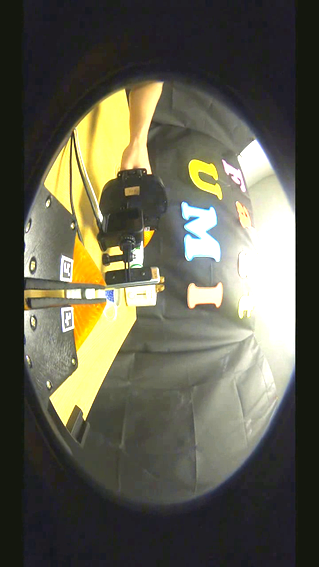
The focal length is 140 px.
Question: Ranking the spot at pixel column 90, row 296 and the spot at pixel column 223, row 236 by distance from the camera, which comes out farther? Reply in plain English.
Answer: The spot at pixel column 223, row 236 is the farther one.

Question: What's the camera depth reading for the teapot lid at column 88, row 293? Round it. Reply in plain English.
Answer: I'd say 11cm.

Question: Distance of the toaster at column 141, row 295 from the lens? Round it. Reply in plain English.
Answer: It's roughly 55cm from the lens.

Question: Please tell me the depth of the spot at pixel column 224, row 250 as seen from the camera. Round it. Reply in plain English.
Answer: Depth: 71cm.

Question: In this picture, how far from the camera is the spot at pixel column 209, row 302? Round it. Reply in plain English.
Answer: The spot at pixel column 209, row 302 sits about 75cm away.

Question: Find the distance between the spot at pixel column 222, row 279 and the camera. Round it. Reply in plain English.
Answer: Somewhere near 73cm.

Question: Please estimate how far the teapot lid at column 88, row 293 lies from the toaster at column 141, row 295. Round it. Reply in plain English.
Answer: 45cm or so.

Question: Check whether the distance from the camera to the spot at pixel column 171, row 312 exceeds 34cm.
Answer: yes

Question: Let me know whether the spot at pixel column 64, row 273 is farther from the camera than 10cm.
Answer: no

